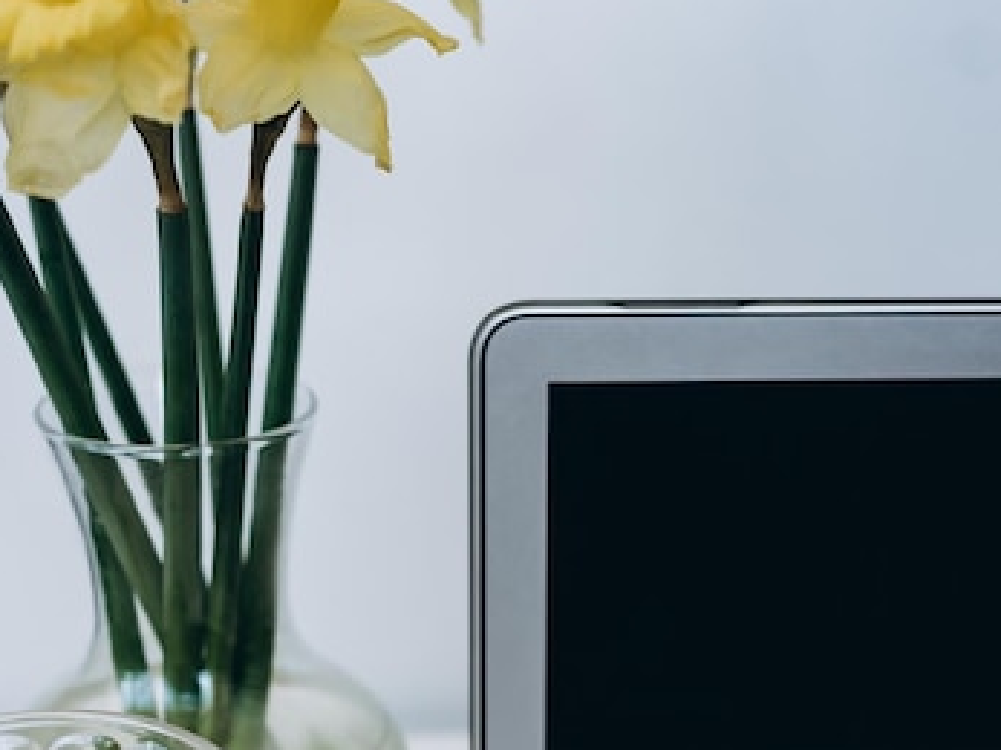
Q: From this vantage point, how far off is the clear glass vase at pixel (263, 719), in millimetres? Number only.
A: 839
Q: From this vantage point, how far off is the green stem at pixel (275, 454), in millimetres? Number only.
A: 808
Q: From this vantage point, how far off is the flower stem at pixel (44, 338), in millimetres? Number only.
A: 776
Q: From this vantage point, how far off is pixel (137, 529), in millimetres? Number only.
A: 801
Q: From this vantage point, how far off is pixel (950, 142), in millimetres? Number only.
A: 991
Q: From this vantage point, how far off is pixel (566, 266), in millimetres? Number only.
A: 1003
